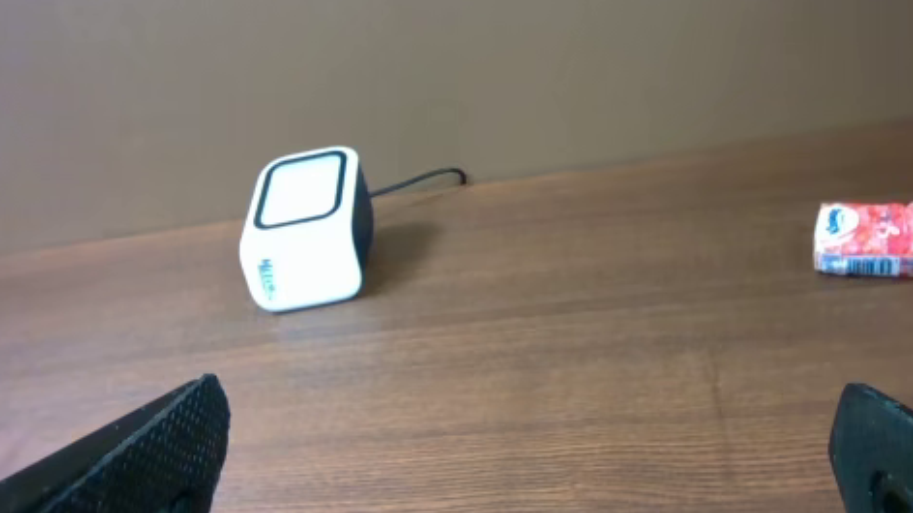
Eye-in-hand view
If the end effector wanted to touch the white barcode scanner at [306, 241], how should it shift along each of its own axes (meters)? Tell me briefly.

Move 0.170 m left, 0.164 m down and 0.335 m forward.

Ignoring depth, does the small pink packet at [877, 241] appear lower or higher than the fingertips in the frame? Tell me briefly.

The small pink packet at [877, 241] is higher in the frame.

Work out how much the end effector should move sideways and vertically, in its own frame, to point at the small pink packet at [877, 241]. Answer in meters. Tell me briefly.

Move 0.215 m right and 0.125 m down.

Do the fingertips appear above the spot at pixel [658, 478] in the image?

Yep.

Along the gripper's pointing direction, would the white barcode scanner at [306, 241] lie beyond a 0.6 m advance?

Nope

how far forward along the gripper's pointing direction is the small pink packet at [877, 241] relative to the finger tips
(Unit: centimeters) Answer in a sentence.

In the gripper's forward direction, the gap from the tips to the small pink packet at [877, 241] measures 27.0 cm.

